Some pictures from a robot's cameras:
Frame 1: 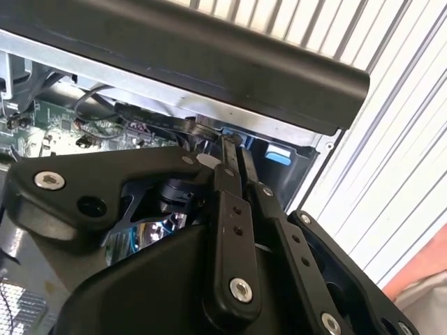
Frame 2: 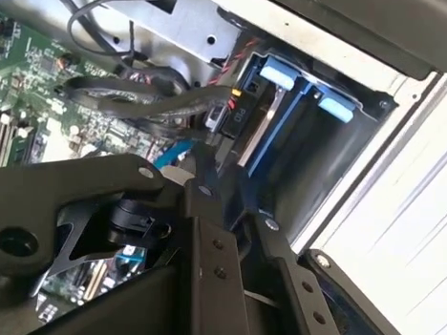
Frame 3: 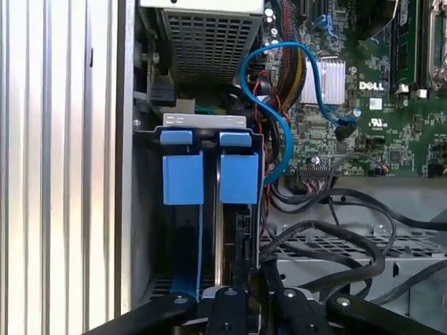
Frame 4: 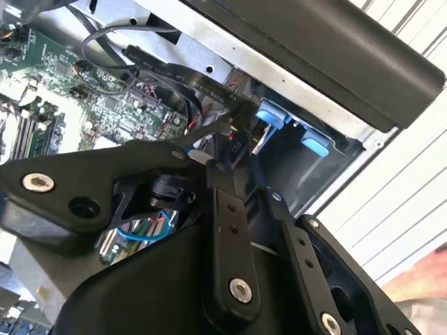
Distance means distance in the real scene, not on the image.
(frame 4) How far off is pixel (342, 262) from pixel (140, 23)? 19.0 centimeters
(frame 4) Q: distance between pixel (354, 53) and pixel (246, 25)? 5.1 centimeters
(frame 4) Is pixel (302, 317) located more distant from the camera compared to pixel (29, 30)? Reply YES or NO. NO
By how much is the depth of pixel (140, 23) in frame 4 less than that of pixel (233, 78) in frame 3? 7.3 centimeters
